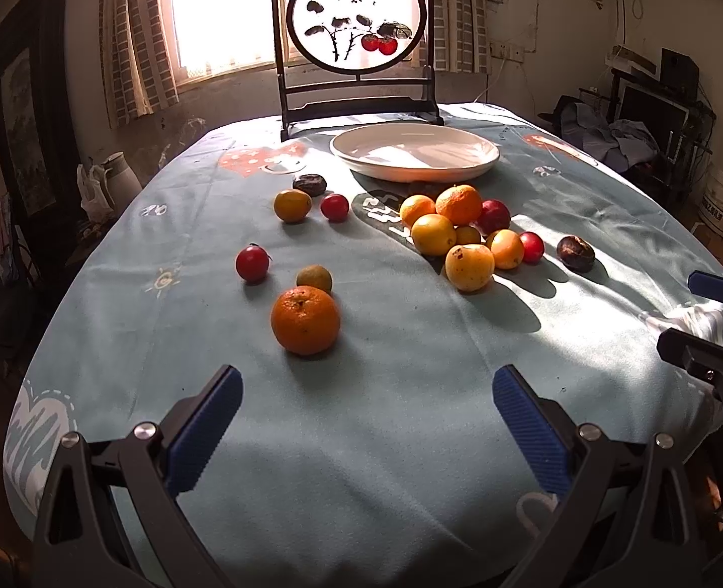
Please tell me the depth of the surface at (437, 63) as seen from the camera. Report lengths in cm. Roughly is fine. ~87 cm
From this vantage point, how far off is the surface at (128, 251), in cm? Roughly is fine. ~30 cm
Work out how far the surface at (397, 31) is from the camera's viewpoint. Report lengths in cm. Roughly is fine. ~48 cm
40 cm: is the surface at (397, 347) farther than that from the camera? No
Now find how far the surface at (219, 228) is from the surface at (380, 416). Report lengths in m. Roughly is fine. ~0.28 m
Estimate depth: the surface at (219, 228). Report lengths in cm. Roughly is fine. ~33 cm
